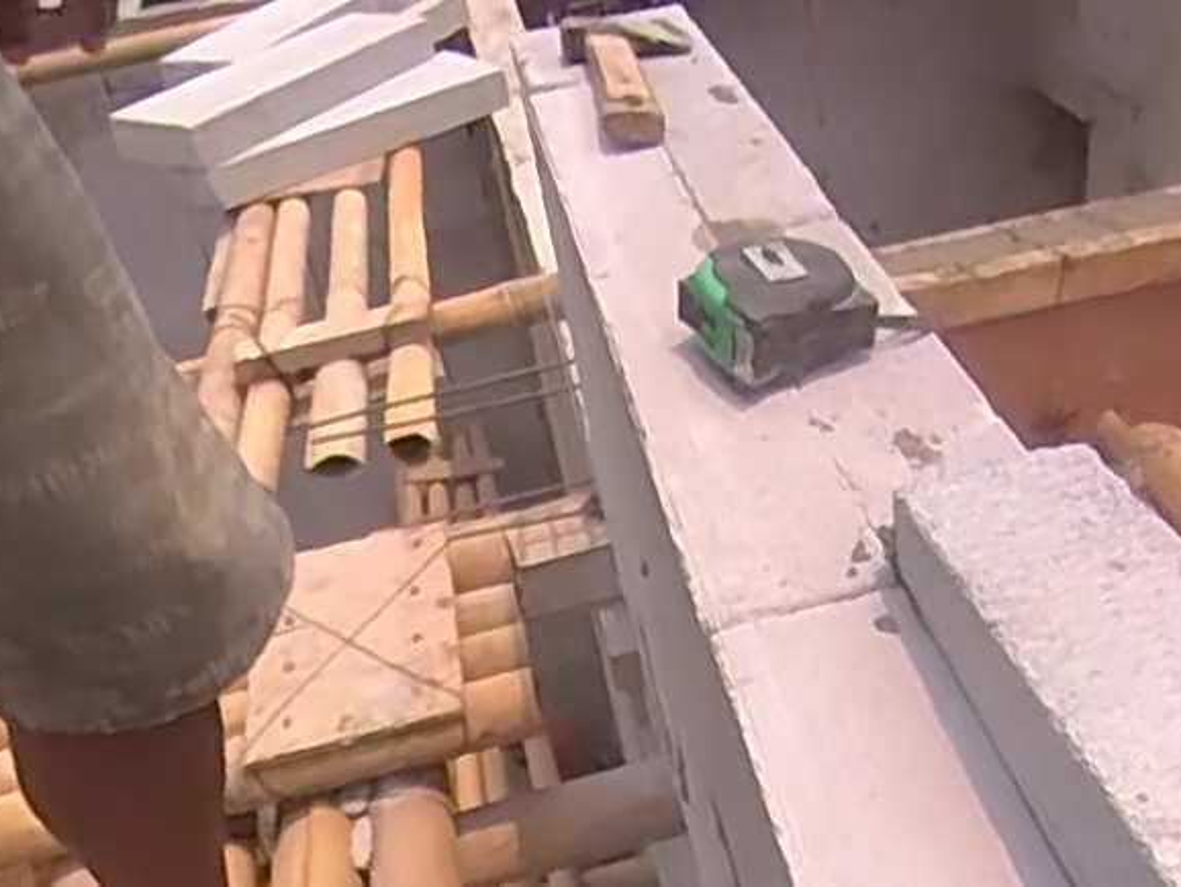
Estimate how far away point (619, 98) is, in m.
0.890
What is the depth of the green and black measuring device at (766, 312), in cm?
59.8
